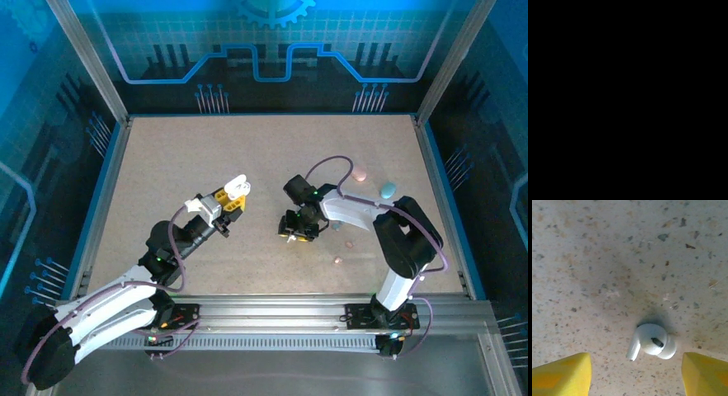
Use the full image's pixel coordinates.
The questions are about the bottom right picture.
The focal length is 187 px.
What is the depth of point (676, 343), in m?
0.103
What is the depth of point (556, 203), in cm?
8.7
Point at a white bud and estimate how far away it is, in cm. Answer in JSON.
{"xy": [651, 342], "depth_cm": 9.8}
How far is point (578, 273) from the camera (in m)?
0.102
